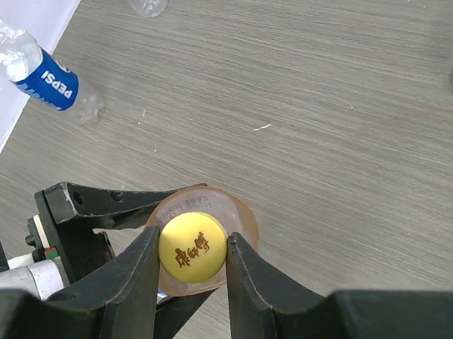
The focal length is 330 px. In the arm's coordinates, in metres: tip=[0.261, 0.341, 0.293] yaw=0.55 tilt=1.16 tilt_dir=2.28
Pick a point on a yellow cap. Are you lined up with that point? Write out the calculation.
Yellow cap: at (192, 244)
Going straight down, the gripper lands at: (192, 238)
Gap right in the image ≈ 0.005 m
Gap up in the image ≈ -0.005 m
Image right, in the arm's axes = (cos(yaw), sin(yaw)) = (cos(0.55), sin(0.55)) = (0.853, 0.523)
Image up, in the arm's axes = (-sin(yaw), cos(yaw)) = (-0.523, 0.853)
Move = gap right × image right + gap up × image up = 0.005 × (0.853, 0.523) + (-0.005) × (-0.523, 0.853) = (0.007, -0.002) m
Target = tip + move = (0.261, 0.341) + (0.007, -0.002) = (0.268, 0.339) m
Distance to move = √(0.007² + (-0.002)²) = 0.007 m
Lined up (within 0.02 m)? 0.007 < 0.02, so yes
